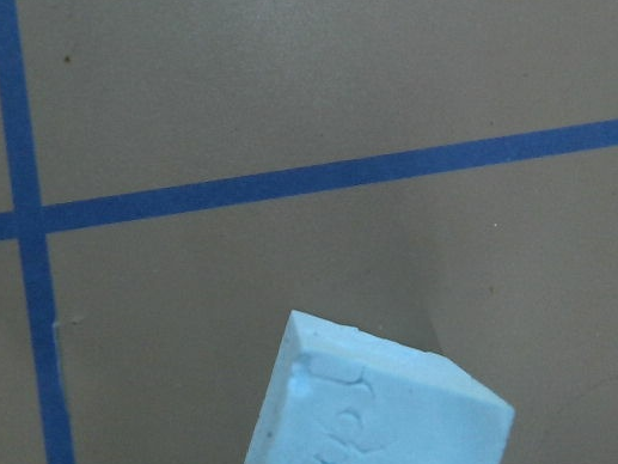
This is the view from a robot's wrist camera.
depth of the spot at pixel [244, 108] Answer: Approximately 18.4 centimeters.
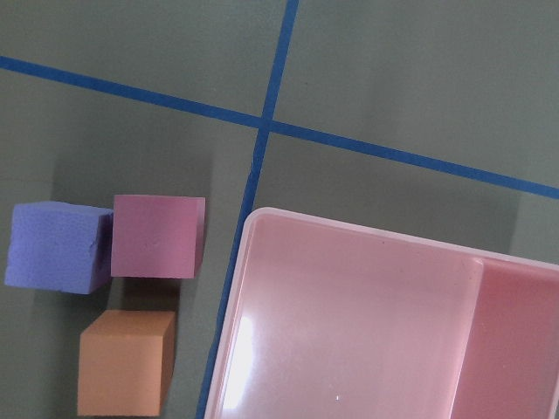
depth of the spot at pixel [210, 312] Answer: Approximately 36.0 centimeters.
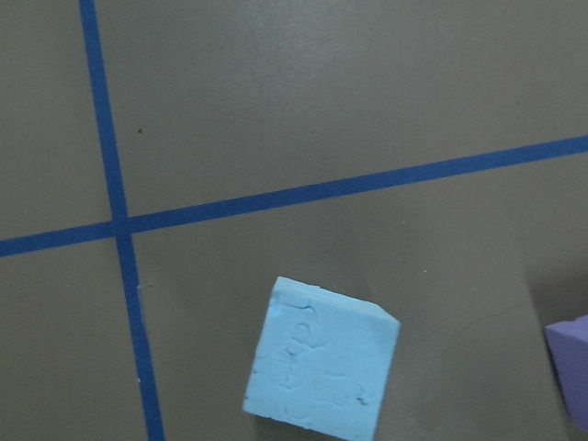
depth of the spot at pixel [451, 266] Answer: Approximately 24.0 centimeters.
